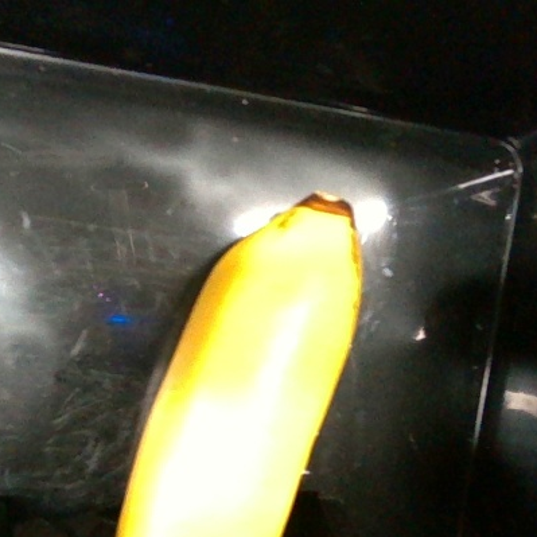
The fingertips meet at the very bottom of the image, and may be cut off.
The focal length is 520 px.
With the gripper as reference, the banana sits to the right.
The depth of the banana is 10.5 cm.
